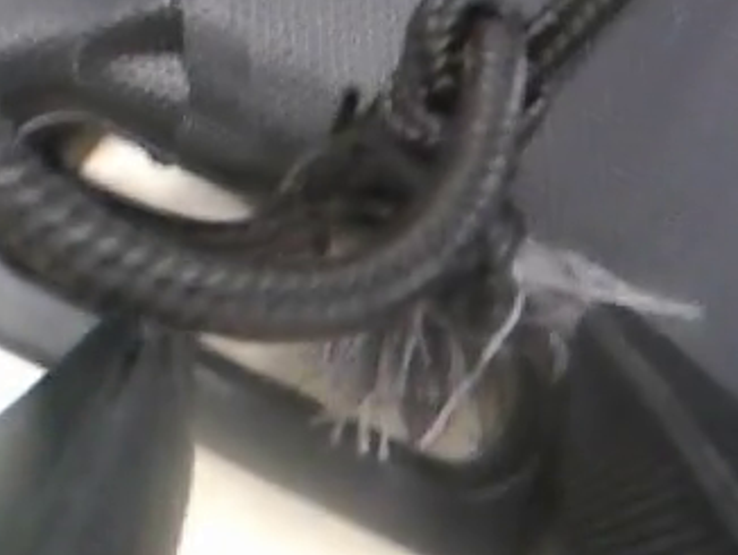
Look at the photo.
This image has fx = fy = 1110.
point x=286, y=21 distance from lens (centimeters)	16.2
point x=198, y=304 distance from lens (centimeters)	10.9
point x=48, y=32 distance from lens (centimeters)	16.1
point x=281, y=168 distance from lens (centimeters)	16.4
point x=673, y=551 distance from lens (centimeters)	9.0
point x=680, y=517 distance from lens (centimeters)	8.7
